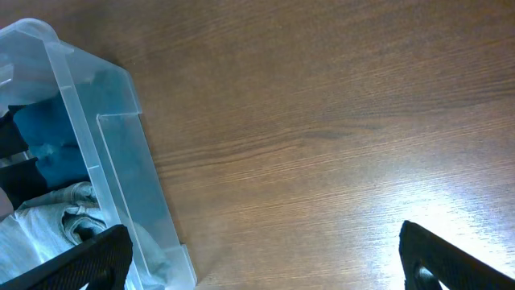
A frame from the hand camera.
How far is the container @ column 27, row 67 from the fingertips, broken down into sideways, up-down and forward-back? No need to be exact. Answer: 266 mm to the left, 28 mm up, 236 mm forward
